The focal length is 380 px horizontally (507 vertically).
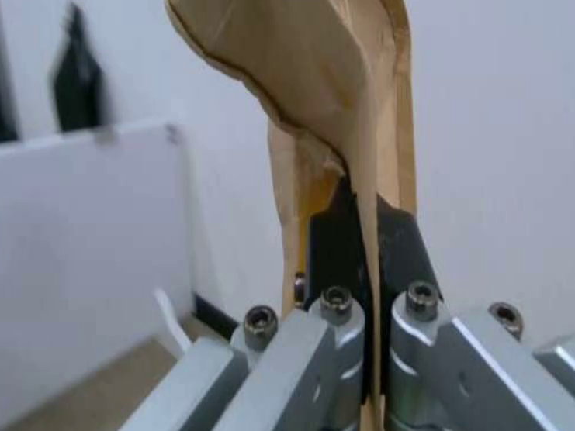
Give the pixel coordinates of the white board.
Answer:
(64, 251)

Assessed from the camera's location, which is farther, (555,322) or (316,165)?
(555,322)

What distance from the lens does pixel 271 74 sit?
0.438ft

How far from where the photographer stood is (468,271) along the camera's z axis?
1.802ft

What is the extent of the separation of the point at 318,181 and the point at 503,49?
1.405 ft

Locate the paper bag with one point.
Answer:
(312, 50)

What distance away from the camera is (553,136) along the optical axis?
44.5cm

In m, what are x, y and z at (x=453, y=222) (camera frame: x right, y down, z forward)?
(0.248, 0.007, 0.543)

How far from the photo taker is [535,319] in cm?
51.5

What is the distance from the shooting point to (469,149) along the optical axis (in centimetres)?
50.8

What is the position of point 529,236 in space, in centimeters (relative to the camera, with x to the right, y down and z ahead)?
(33.4, 2.1, 49.1)

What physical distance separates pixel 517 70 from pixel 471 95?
5.9cm

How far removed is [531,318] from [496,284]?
0.188 ft

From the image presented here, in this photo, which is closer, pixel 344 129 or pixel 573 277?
pixel 344 129

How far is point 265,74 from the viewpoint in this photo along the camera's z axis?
134 millimetres

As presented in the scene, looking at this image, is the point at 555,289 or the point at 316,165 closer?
the point at 316,165

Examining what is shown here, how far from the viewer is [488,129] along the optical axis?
1.598ft

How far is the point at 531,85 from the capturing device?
445 millimetres

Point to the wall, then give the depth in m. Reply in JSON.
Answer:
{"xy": [552, 120], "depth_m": 0.440}

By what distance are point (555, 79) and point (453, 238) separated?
20.7 centimetres
